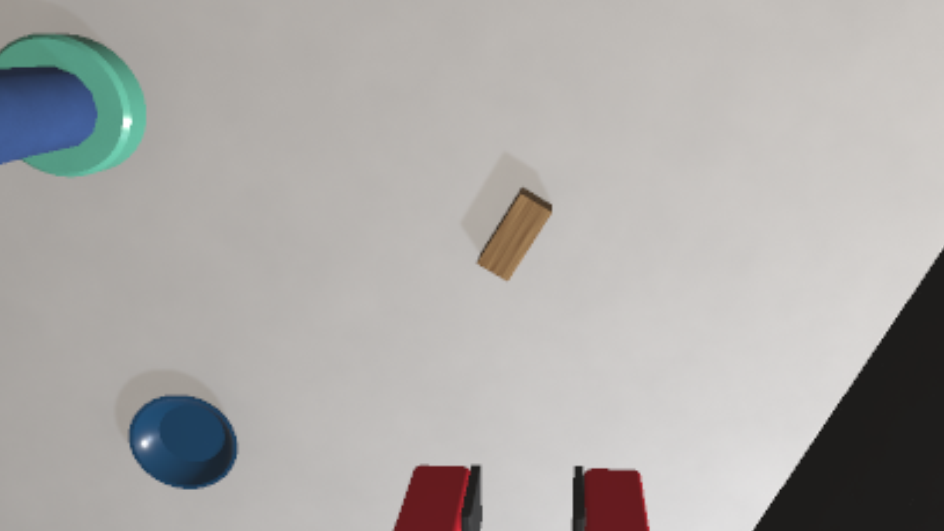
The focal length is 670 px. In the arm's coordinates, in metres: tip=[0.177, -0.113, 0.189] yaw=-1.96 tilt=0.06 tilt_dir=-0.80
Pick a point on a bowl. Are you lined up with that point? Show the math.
Bowl: pixel (184, 441)
Going straight down, the gripper lands at: (543, 212)
Error right in the picture ≈ -0.265 m
Error up in the picture ≈ -0.186 m
Picture right, in the arm's axes = (cos(yaw), sin(yaw)) = (cos(-1.96), sin(-1.96)) = (-0.379, -0.925)
Picture up, in the arm's axes = (-sin(yaw), cos(yaw)) = (0.925, -0.379)
Move = error right * picture right + error up * picture up = -0.265 * (-0.379, -0.925) + (-0.186) * (0.925, -0.379) = (-0.072, 0.316) m
Goal = tip + move = (0.177, -0.113) + (-0.072, 0.316) = (0.105, 0.203) m
Length of the move = sqrt((-0.072)^2 + 0.316^2) = 0.324 m
Lined up (within 0.02 m)? 0.324 >= 0.02, so no
